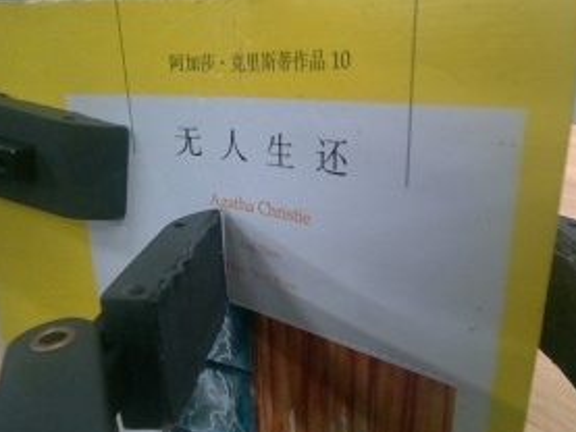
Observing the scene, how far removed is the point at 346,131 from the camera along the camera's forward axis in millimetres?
86

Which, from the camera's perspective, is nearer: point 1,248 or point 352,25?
point 352,25

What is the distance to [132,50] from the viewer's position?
10.5 centimetres

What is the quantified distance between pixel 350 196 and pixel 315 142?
18 mm

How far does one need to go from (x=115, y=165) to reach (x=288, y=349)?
0.196 feet

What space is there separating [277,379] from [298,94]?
0.196ft

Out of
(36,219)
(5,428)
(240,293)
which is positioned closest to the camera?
(5,428)

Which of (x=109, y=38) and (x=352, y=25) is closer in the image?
(x=352, y=25)

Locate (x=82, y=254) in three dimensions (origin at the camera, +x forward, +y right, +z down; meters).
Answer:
(0.134, -0.058, 0.011)

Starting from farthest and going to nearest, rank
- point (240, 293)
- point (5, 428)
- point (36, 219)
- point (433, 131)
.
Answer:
point (36, 219) → point (240, 293) → point (433, 131) → point (5, 428)

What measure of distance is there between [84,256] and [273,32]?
8.5cm

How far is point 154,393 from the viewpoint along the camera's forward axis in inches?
2.73

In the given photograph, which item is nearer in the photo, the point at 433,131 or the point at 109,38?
the point at 433,131

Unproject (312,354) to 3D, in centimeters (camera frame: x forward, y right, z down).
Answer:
(9.0, 0.5, 2.7)

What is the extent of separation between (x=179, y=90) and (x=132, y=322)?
2.19 inches

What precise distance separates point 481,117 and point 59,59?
0.327 ft

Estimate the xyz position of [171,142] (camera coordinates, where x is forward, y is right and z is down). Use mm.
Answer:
(107, -26, -17)

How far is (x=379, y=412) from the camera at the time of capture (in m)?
0.100

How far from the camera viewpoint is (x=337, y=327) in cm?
8.5

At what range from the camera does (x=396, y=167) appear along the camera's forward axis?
0.073m

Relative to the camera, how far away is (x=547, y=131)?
0.063 meters

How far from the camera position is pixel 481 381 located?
75 mm

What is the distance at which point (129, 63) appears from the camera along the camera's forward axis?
106 mm
